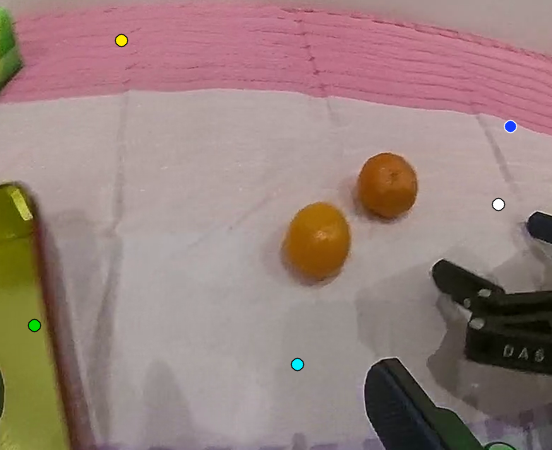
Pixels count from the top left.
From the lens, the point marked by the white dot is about 29.7cm away.
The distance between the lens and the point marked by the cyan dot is 20.7cm.
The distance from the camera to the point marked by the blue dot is 35.9cm.
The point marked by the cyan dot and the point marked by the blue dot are 30.4cm apart.
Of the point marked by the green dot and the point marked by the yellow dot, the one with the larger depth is the point marked by the yellow dot.
